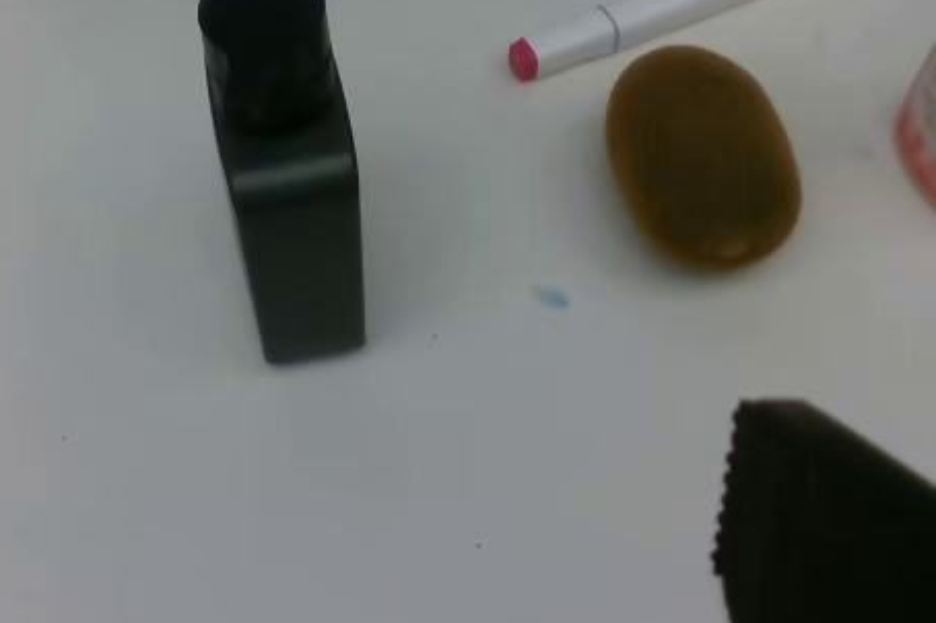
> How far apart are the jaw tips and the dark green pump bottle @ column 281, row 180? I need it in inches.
7.8 inches
